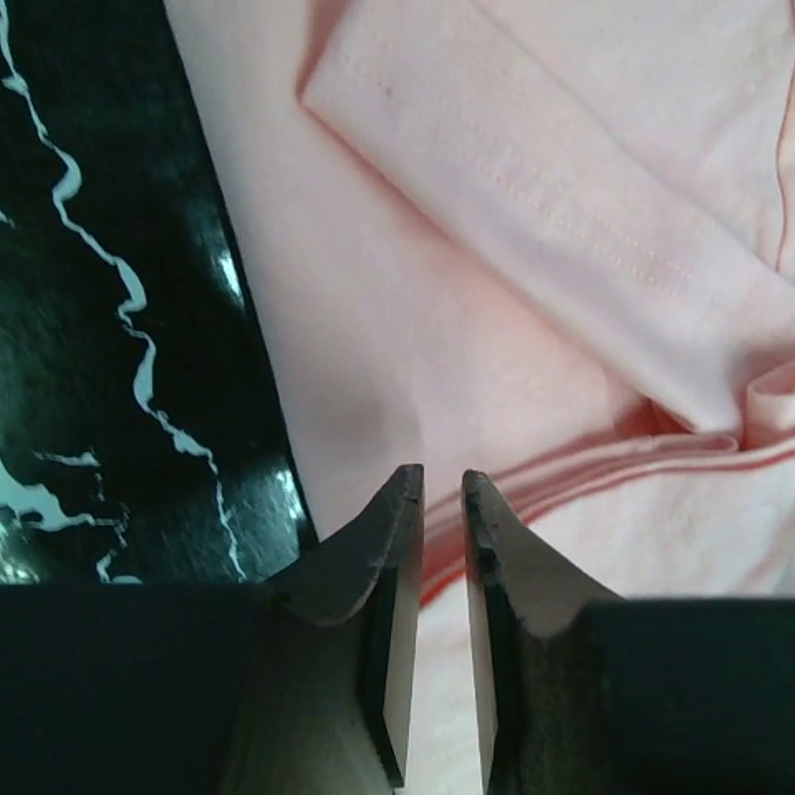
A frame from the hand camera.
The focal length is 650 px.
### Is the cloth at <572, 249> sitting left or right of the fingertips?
right

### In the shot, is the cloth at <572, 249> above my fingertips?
yes

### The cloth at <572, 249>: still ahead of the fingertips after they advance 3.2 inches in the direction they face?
no

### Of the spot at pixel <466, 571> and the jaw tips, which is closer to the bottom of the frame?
the spot at pixel <466, 571>

